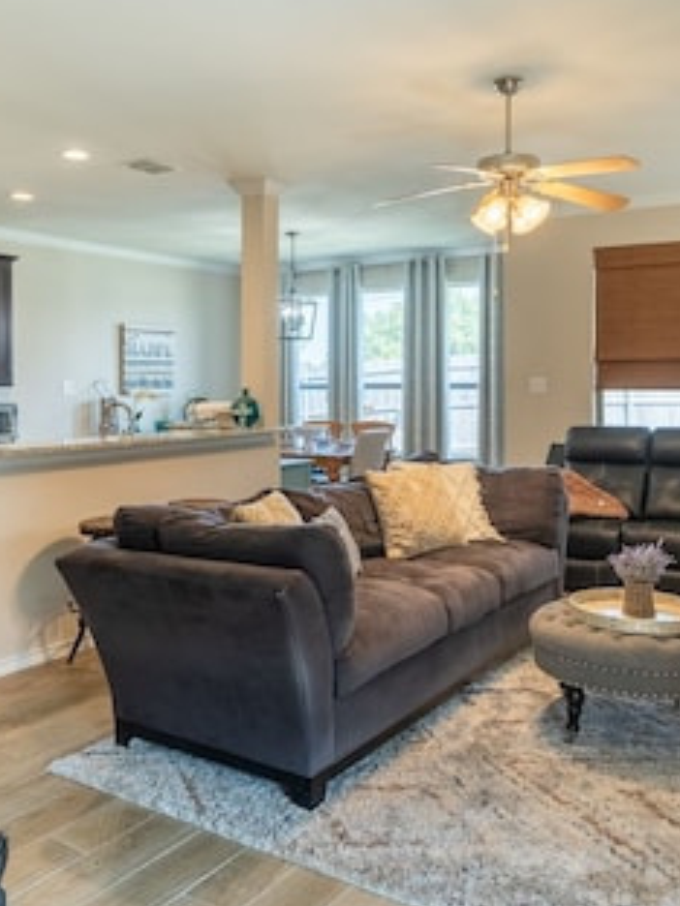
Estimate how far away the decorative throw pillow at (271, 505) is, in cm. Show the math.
Edge pixels: (230, 509), (299, 509)
Actual span ≈ 26.8 cm
Span in the image = 299 - 230 = 69 px
Focal length ≈ 890 px
Depth = focal length · actual span / span in the image = 890 · 26.8 / 69 = 345.7 cm
